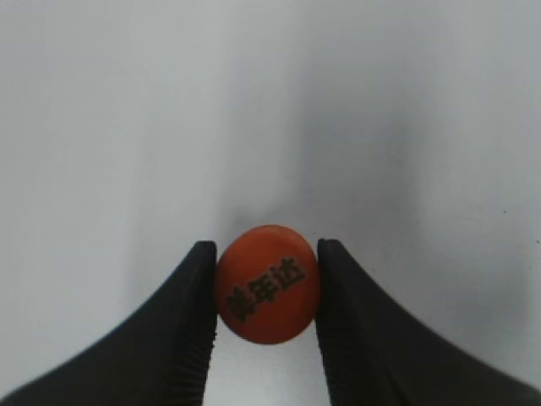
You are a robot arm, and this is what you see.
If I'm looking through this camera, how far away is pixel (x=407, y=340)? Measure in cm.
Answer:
7.2 centimetres.
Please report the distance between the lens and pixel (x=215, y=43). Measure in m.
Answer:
0.161 metres.
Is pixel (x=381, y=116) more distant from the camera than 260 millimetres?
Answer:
No.
